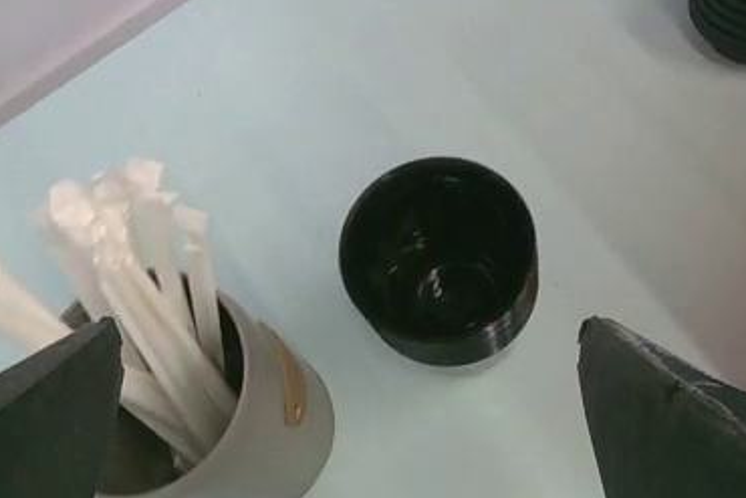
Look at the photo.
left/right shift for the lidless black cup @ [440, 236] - right: 4.8 cm
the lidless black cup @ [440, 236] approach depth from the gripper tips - 19.0 cm
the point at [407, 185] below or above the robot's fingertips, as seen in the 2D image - above
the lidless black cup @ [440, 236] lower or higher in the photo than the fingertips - higher
